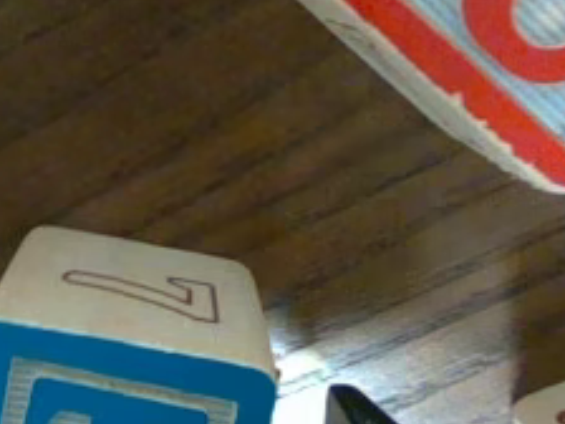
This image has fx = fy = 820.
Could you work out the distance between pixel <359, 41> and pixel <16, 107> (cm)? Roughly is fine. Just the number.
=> 4
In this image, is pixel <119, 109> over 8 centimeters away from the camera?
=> Yes.
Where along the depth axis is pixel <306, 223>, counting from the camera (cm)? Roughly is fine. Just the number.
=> 11
